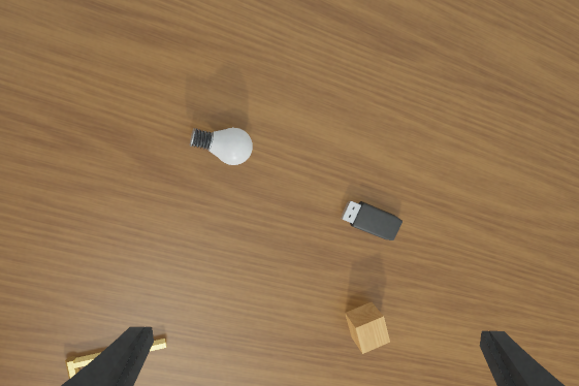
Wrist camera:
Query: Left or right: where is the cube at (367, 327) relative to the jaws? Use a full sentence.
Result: Relative to the end effector, the cube at (367, 327) falls on the right.
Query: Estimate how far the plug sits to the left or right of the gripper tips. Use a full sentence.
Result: Measured sideways from the fingers, the position of the plug is 38 mm to the right.
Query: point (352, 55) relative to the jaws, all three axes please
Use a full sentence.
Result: Your fingertips get to point (352, 55) if you move the hand 23 mm to the right, 31 mm up and 244 mm forward.
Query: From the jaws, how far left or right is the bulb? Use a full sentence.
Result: The side-to-side move that centers the gripper on the bulb is 56 mm to the left.
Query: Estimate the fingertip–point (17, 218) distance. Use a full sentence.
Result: Measured from the fingertips, point (17, 218) is 252 mm away.
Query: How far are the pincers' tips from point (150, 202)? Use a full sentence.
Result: The straight-line distance between the gripper tips and point (150, 202) is 227 mm.
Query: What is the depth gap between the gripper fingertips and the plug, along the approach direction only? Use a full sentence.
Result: The along-axis distance from the fingertips to the plug works out to 226 mm.
